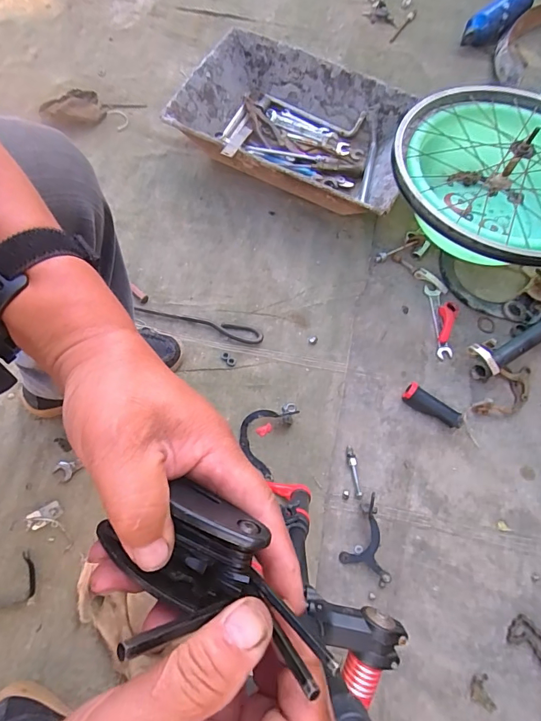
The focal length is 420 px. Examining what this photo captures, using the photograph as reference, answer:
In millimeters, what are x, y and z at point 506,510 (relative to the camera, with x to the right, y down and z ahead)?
(376, 240, 686)

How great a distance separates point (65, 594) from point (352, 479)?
469 mm

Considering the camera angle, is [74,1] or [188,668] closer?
[188,668]

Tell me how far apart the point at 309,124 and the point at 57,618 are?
1.036 metres

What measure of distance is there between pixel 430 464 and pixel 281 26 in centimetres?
109.1

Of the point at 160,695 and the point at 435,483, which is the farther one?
the point at 435,483

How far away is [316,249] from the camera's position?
0.844 metres

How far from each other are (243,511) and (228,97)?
973mm

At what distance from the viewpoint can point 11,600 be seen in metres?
0.586

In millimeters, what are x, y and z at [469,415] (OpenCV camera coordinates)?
(343, 94, 738)

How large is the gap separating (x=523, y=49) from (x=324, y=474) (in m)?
1.079

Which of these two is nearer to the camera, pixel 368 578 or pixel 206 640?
pixel 206 640

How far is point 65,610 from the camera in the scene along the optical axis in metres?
0.596

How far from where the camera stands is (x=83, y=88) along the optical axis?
0.945m

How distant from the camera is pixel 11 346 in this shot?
251mm

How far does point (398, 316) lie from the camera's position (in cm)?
79.9

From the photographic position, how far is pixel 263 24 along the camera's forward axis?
105.7 centimetres

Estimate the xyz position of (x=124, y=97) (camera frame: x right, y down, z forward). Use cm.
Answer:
(-34.1, -61.5, 95.2)

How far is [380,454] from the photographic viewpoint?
705mm

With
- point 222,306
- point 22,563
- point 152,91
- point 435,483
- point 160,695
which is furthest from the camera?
point 152,91

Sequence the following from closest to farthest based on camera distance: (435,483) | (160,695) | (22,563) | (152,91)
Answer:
(160,695)
(22,563)
(435,483)
(152,91)

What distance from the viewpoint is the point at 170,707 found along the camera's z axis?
0.138 meters

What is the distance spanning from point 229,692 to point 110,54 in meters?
1.309
